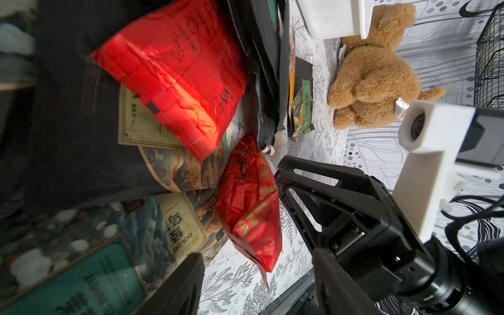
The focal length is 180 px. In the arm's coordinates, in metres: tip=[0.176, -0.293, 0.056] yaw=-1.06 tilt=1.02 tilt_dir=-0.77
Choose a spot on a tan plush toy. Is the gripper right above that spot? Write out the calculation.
Tan plush toy: pixel (375, 79)
Where the gripper would land: (205, 234)
Gap right in the picture ≈ 0.326 m
Gap up in the picture ≈ 0.128 m
Picture right, in the arm's axes = (cos(yaw), sin(yaw)) = (cos(-1.06), sin(-1.06)) = (0.489, -0.872)
Picture up, in the arm's axes = (-sin(yaw), cos(yaw)) = (0.872, 0.489)
Move = gap right × picture right + gap up × picture up = 0.326 × (0.489, -0.872) + 0.128 × (0.872, 0.489) = (0.271, -0.222) m
New position = tip + move = (0.176, -0.293) + (0.271, -0.222) = (0.447, -0.515) m
Length of the move = √(0.271² + (-0.222)²) = 0.350 m
Lined up (within 0.02 m)? 0.350 ≥ 0.02, so no
